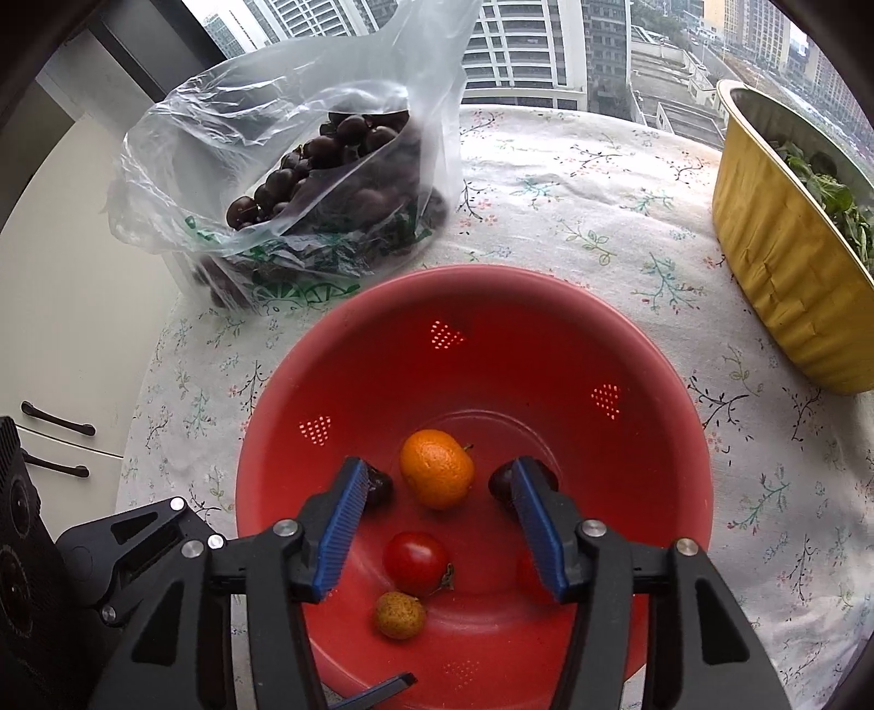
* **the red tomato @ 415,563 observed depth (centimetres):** 13
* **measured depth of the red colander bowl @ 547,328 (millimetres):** 132
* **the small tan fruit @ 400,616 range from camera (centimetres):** 12
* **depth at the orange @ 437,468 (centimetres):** 14
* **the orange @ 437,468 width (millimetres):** 30
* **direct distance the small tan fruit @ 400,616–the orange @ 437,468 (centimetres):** 7
